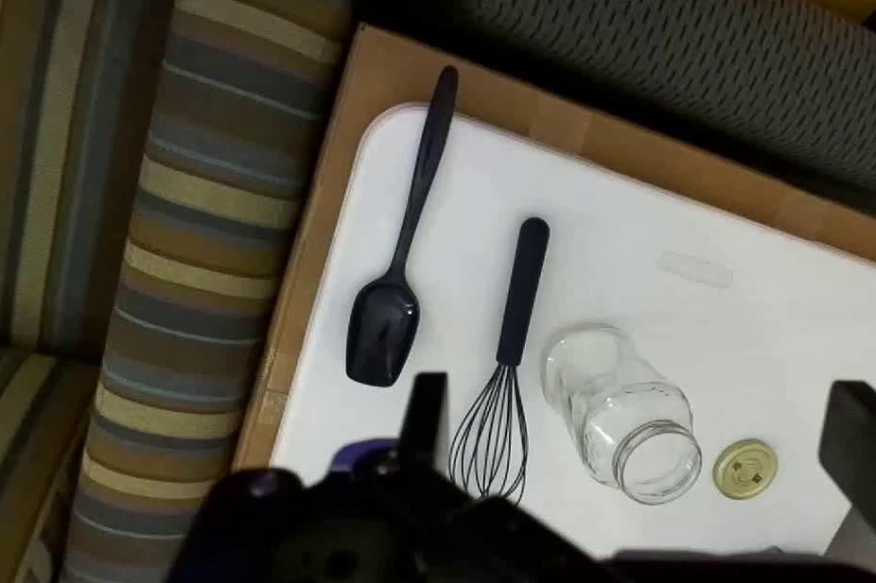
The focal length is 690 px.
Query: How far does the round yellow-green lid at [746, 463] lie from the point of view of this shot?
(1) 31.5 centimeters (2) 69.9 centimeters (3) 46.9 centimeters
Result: (2) 69.9 centimeters
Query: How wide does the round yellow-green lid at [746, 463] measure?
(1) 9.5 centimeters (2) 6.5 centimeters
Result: (2) 6.5 centimeters
